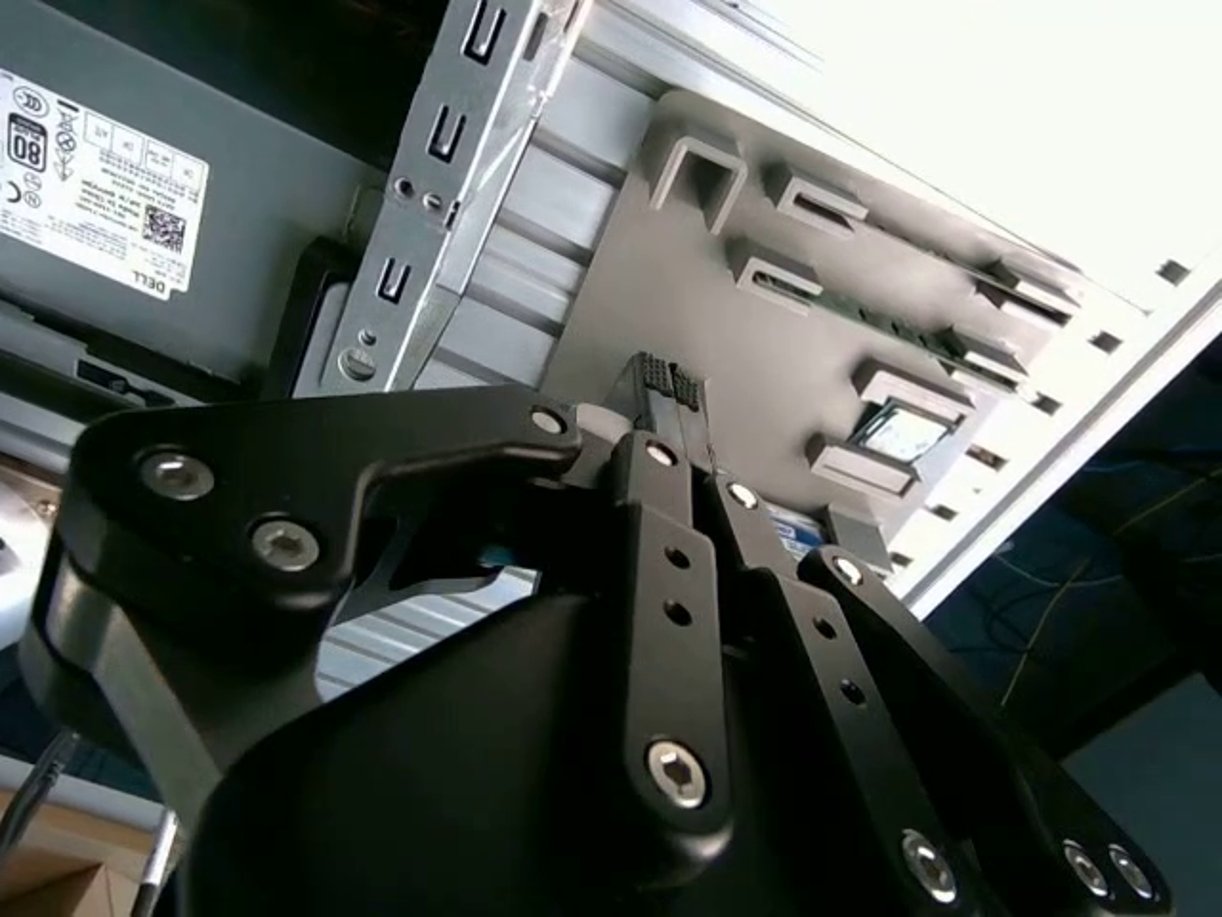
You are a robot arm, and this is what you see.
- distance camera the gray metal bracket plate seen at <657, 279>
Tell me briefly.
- 35.4 centimeters, roughly.
